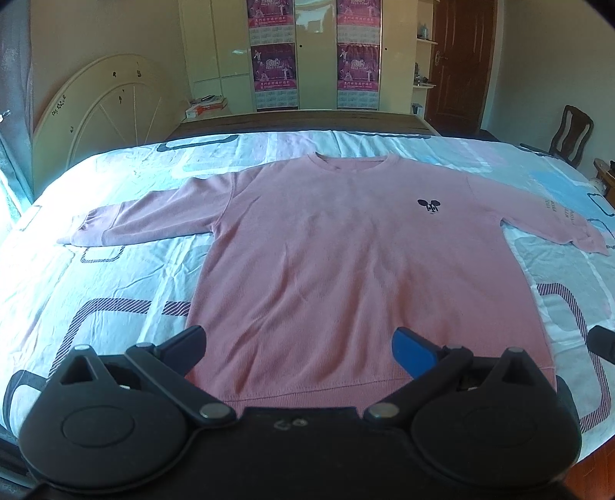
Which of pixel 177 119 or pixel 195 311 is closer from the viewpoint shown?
pixel 195 311

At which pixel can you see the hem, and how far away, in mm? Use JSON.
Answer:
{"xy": [308, 392], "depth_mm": 267}

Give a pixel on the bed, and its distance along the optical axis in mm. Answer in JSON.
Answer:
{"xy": [96, 292], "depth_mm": 367}

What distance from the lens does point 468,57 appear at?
7.286 feet

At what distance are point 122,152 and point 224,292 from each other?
71.9cm

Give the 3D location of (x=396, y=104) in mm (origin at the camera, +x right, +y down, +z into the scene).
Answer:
(914, -1504, 2354)

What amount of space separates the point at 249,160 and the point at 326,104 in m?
2.155

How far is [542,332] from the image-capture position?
281mm

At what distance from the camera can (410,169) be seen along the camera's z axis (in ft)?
1.852

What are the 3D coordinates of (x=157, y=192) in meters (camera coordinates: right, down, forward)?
(-0.307, -0.145, 0.546)

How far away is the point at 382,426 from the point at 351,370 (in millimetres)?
238

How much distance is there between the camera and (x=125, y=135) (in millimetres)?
1286

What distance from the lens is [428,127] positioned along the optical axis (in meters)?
1.732

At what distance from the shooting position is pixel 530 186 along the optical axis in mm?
533

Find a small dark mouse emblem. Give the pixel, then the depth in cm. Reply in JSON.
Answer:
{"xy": [429, 205], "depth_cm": 47.8}

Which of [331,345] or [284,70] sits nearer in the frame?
[331,345]

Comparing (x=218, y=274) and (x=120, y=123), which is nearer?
(x=218, y=274)

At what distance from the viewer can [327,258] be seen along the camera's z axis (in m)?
0.395

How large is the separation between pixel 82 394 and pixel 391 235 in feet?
1.405

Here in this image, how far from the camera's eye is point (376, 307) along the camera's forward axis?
0.331m
